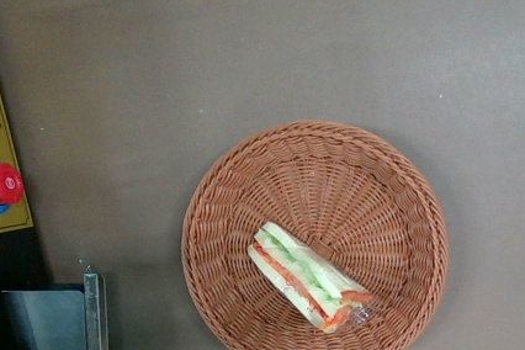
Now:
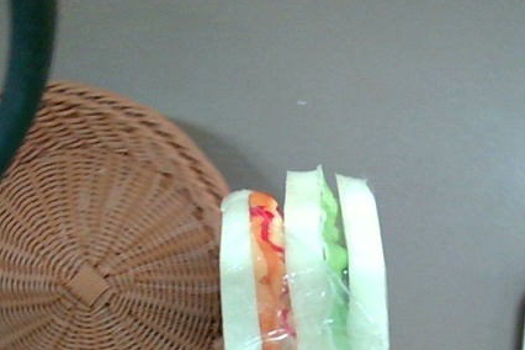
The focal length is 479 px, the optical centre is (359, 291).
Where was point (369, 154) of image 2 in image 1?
[493, 124]
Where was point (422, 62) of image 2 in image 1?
[522, 51]
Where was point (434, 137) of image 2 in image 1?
out of view
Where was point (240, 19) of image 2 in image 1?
[390, 43]
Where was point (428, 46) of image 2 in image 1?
out of view
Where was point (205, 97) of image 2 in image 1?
[372, 106]
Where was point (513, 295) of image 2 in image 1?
out of view
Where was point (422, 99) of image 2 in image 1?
out of view
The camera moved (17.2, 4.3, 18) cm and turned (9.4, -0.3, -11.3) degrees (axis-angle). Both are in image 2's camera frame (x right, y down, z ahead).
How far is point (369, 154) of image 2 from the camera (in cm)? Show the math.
Match in image 1: (493, 124)
Lens distortion: small
Without the rotation = (493, 124) rotated by (-9.4, 0.3, 11.3) degrees = (512, 236)
Shift in x = 512 - 369 = 143 px
Pixels from centre = 512 - 359 = 153 px
Depth = (focal length * move right - pixels from centre * move ahead) / shift = (479 * 17.2 - 153 * 18) / 143 = (8238.8 - 2754) / 143 = 5484.8 / 143 = 38.4 cm
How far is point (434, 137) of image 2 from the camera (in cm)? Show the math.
Match in image 1: out of view, so can't triangulate
Depth by eye: about 37.4 cm
